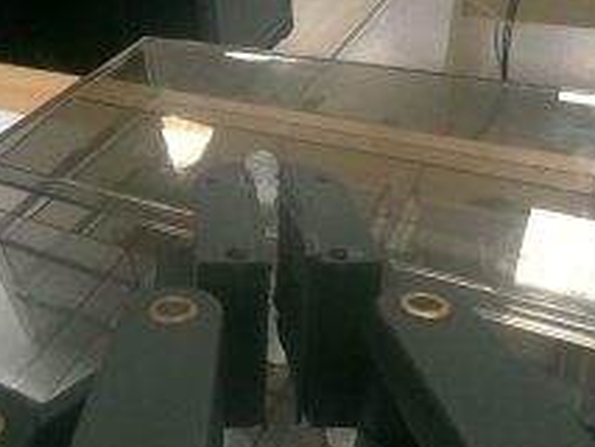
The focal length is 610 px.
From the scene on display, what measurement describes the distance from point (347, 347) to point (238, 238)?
21mm

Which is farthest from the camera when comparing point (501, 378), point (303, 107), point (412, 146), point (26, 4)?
point (26, 4)

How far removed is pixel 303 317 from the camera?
0.084 meters

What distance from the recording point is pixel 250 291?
3.22 inches

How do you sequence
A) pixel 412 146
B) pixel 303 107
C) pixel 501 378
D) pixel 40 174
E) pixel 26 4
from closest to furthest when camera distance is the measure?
pixel 501 378, pixel 40 174, pixel 412 146, pixel 303 107, pixel 26 4

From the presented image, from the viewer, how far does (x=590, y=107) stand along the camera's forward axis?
0.777ft

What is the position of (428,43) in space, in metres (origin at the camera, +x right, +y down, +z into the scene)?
(0.441, -0.617, 2.144)

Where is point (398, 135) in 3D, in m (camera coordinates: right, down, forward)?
(0.039, -0.035, 0.247)

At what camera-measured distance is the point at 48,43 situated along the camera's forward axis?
148.3cm

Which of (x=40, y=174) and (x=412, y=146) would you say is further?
(x=412, y=146)

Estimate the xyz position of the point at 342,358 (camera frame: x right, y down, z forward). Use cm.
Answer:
(0.6, 1.8, 8.4)

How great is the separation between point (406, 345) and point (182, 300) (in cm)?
2.7

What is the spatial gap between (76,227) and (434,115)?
0.145 metres

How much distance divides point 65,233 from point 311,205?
5.80 inches

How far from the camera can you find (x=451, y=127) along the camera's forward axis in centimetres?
24.5

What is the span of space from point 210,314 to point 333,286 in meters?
0.017

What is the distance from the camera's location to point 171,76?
0.938ft

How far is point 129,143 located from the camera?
262 mm

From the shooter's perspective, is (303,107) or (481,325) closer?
(481,325)

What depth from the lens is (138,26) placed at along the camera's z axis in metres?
1.495

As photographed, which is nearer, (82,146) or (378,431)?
(378,431)

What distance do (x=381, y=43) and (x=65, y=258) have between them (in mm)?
2067

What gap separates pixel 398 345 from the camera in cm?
6.9
